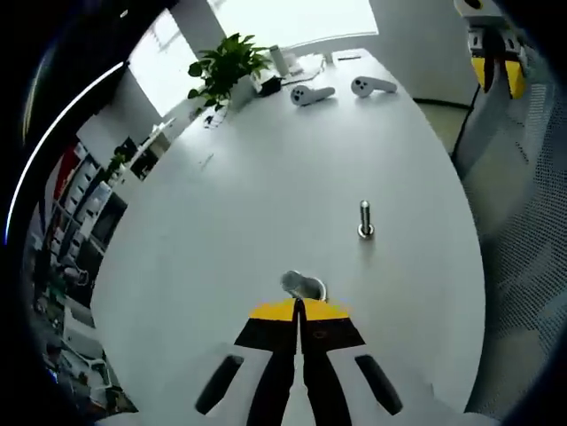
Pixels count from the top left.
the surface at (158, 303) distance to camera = 25.9 centimeters
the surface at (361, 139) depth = 31.6 centimeters
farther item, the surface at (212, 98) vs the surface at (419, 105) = the surface at (419, 105)
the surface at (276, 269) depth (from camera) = 23.0 centimeters
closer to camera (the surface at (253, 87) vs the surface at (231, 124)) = the surface at (231, 124)
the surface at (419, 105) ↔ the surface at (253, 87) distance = 197.1 centimeters
